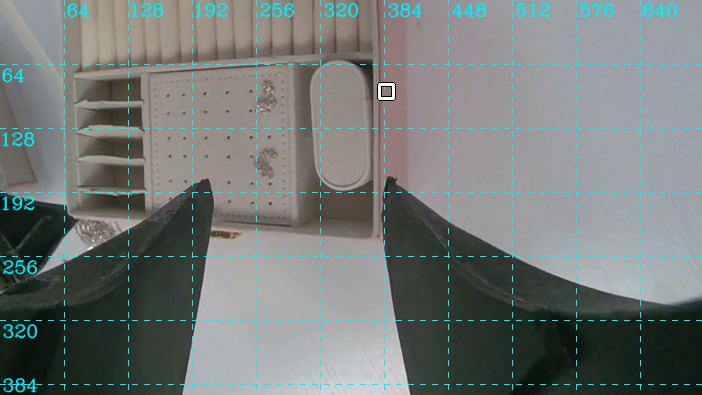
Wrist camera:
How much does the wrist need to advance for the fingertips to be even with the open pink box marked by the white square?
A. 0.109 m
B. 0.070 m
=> A
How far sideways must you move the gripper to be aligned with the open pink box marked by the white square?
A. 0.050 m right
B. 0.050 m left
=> A
